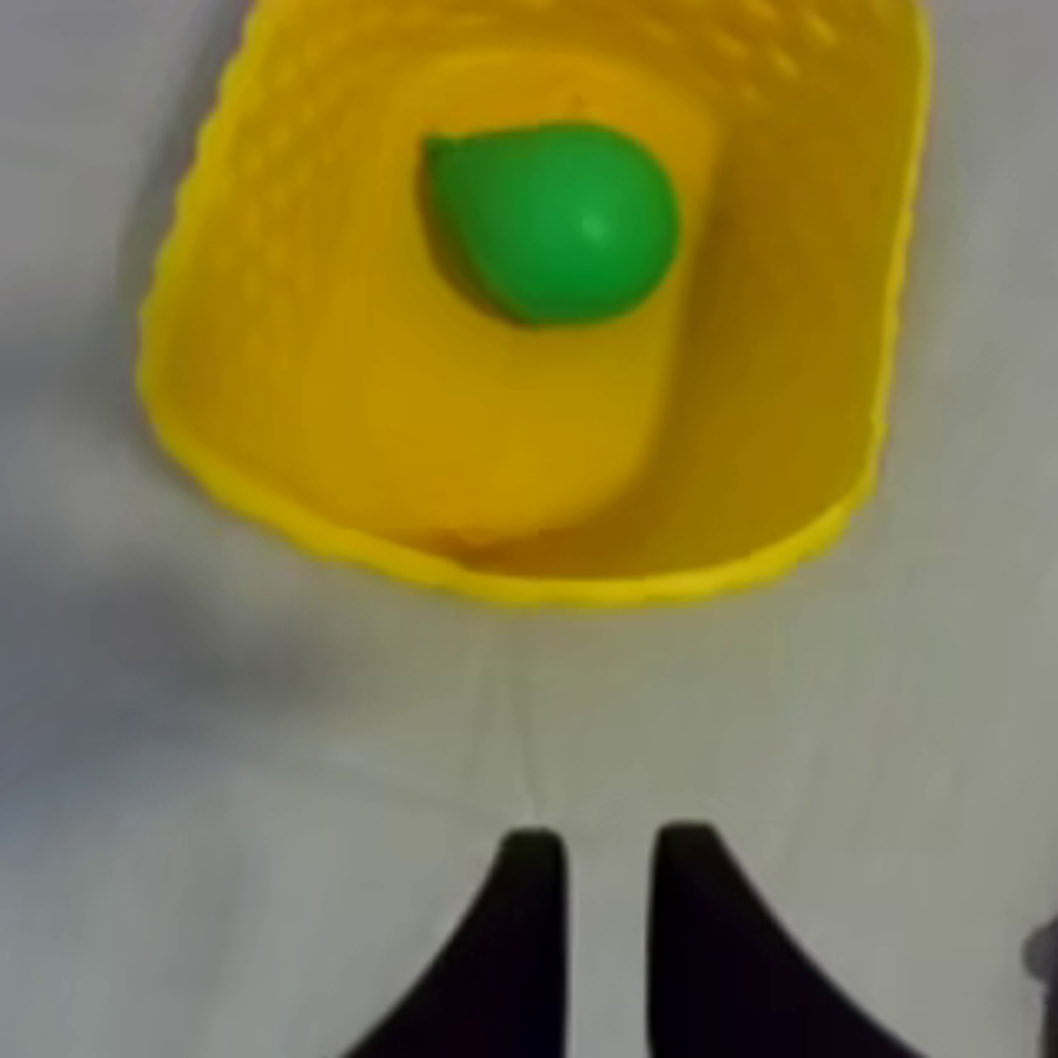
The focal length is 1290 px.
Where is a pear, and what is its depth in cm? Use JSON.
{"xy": [550, 193], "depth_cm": 37.1}
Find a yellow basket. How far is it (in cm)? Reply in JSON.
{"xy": [619, 464], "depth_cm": 42.3}
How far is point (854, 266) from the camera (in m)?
0.347
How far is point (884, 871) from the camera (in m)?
0.427
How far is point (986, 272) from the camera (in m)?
0.444
